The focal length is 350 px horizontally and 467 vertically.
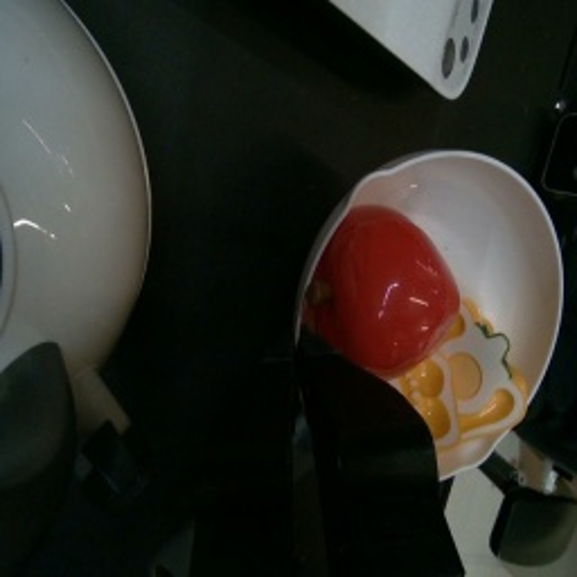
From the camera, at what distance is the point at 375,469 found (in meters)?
0.07

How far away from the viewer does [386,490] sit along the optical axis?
7.1 centimetres
